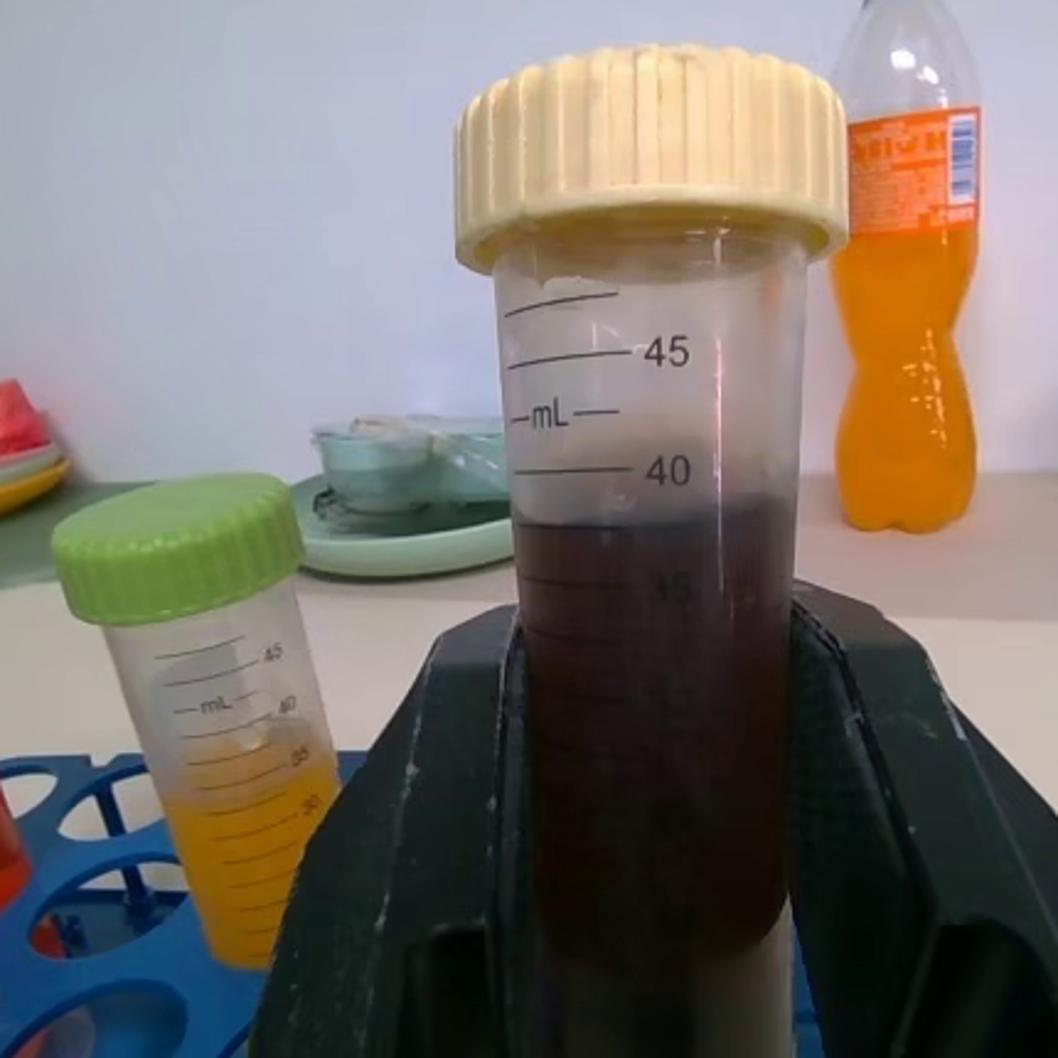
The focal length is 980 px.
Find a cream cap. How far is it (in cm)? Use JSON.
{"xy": [648, 126], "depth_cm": 6.9}
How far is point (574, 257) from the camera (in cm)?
7.5
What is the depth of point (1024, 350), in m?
0.47
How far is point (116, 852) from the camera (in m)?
0.18
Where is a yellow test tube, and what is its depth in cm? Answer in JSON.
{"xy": [178, 569], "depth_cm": 12.2}
